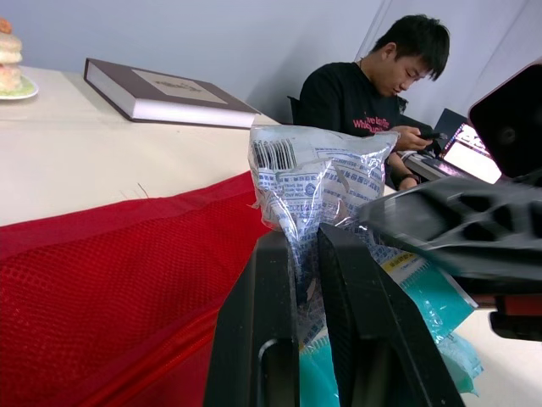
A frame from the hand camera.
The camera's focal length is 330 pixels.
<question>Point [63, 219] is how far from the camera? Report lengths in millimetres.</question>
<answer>230 millimetres</answer>
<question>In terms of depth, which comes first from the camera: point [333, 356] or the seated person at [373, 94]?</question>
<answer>Point [333, 356]</answer>
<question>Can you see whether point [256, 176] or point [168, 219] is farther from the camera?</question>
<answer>Point [168, 219]</answer>
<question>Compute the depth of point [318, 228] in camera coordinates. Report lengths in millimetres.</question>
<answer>98 millimetres</answer>
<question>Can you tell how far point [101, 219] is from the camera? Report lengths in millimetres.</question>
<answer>244 millimetres</answer>
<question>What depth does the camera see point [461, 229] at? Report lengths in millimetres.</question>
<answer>99 millimetres</answer>
